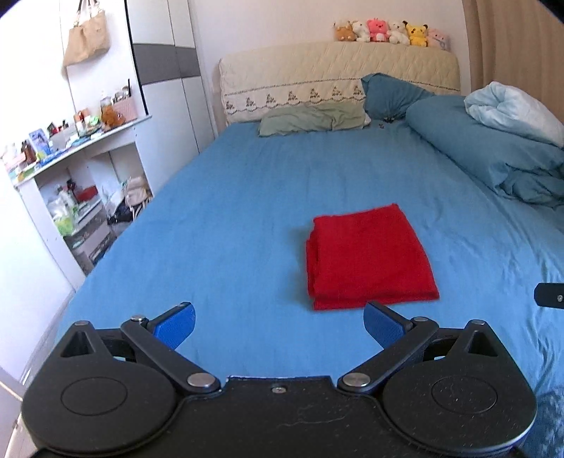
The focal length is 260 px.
Prompt: By how much does the camera's distance to pixel x=140, y=134 exceed its distance to pixel x=245, y=230, in mm?
Response: About 381 mm

Prompt: Distance of pixel x=155, y=241 from the lens, in mm?
Response: About 658 mm

Prompt: How far off is pixel x=275, y=303 from whoever took this picture, in mm?
Response: About 453 mm

Prompt: Which sits in front relative to the camera, pixel x=306, y=209 or pixel x=80, y=129?
Response: Pixel x=306, y=209

Prompt: 700 mm — is pixel x=239, y=333 closer than that to the camera? (Y/N)
Response: Y

Prompt: How much is the distance from pixel x=80, y=129 to pixel x=275, y=303, in mm?
Response: About 1264 mm

